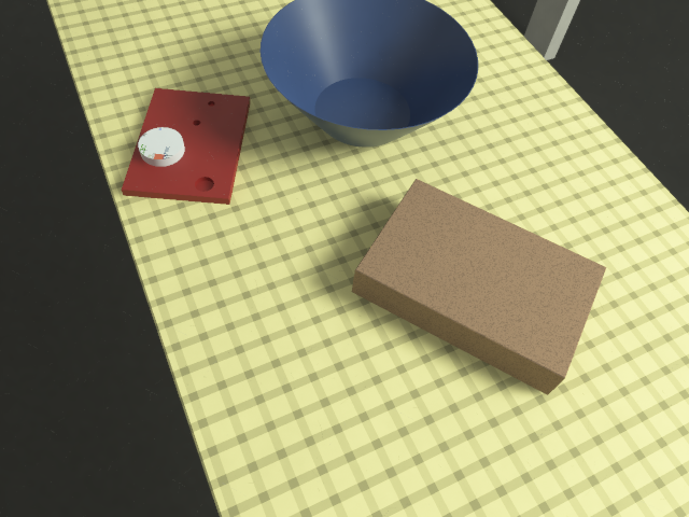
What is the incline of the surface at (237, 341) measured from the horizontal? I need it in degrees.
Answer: 0
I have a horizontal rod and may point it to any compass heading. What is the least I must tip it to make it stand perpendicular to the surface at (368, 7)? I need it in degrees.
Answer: 34
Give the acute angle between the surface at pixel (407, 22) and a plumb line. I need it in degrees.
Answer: 34
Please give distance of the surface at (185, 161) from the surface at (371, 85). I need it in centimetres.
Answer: 26
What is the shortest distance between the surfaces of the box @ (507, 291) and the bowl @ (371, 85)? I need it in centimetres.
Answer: 5
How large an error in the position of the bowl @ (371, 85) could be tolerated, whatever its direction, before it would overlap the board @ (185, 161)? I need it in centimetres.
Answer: 6
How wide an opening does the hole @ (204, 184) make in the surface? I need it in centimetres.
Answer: 2
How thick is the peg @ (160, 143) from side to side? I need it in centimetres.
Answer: 5
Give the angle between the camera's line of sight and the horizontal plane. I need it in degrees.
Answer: 57
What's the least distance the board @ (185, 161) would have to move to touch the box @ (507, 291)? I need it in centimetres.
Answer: 17
